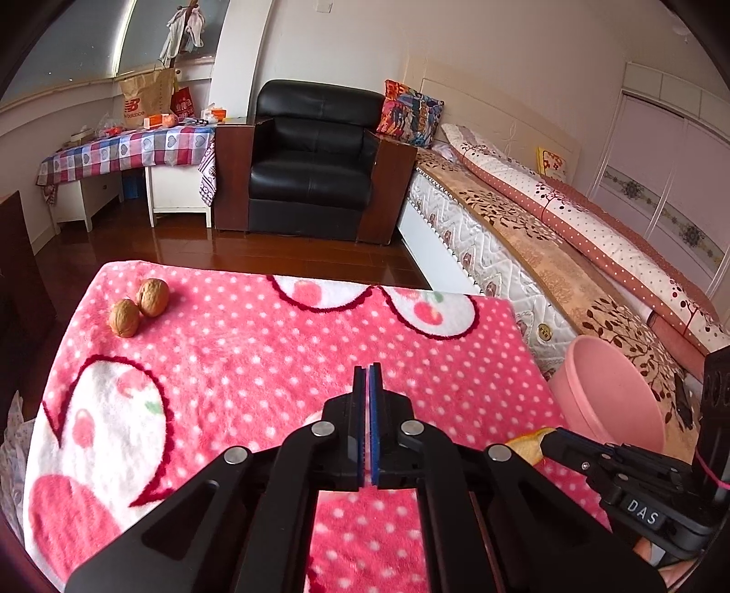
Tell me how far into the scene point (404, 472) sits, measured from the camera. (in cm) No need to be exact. 7 centimetres
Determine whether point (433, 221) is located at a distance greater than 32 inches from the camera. yes
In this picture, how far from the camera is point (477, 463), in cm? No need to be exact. 7 centimetres
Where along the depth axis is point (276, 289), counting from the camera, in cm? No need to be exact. 27 centimetres
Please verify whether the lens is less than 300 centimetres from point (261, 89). yes
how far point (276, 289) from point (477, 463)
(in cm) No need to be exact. 24 centimetres
